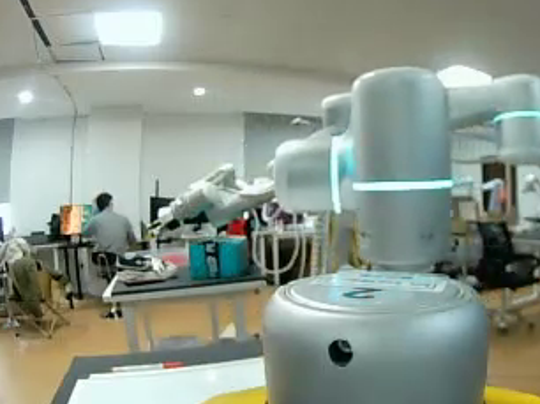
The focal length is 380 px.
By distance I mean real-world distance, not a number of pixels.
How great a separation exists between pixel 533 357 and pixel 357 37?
306.8cm

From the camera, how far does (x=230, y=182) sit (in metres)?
2.515

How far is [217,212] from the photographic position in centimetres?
174.4

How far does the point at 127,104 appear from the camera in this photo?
4.741 m

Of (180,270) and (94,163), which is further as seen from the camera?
(94,163)

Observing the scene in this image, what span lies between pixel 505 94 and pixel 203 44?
11.072 feet

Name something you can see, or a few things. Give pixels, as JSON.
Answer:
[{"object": "silver inspection probe", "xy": [376, 396]}]

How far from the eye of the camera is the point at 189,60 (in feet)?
12.546

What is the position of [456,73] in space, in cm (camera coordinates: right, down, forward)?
(200.0, -151.3, 366.8)

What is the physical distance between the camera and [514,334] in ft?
7.494

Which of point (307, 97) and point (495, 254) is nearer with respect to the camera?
point (495, 254)

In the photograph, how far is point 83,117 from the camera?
4581 millimetres

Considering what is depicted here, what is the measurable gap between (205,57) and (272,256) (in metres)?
2.654

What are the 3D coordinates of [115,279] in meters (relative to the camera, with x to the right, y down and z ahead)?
(-0.765, 0.344, 1.674)

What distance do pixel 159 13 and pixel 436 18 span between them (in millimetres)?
2290

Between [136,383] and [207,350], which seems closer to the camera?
[136,383]

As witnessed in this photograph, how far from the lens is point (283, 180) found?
497mm

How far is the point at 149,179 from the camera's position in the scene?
190.27 inches
